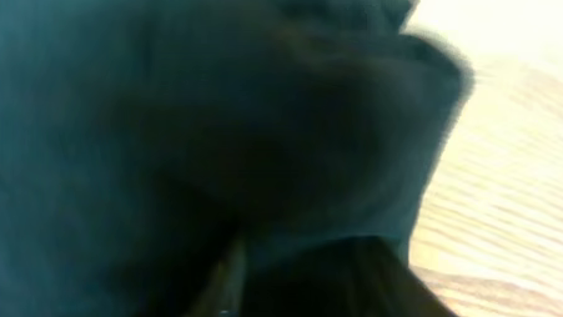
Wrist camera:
gripper translation to the black cloth at (94, 125):
Left 6.5 cm, up 1.0 cm and forward 4.4 cm
